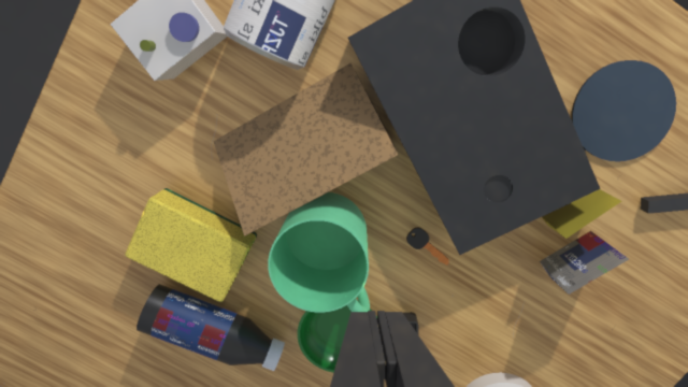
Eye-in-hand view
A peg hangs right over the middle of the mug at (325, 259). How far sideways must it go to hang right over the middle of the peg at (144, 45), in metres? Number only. 0.229
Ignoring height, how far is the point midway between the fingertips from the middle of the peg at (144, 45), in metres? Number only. 0.204
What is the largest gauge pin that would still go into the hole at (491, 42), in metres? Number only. 0.053
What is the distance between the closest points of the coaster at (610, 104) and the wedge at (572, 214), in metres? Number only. 0.026
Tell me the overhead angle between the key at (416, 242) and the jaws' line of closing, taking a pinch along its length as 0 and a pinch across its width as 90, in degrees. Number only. 40
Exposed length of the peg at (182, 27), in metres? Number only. 0.007
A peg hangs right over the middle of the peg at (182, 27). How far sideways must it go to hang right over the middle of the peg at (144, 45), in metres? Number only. 0.034
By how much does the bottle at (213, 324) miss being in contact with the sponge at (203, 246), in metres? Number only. 0.017
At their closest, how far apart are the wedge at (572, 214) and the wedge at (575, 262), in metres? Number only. 0.029
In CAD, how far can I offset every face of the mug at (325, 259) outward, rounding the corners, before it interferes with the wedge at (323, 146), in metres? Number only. 0.006
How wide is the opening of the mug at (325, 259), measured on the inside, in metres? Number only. 0.082
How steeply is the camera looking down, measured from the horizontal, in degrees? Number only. 75
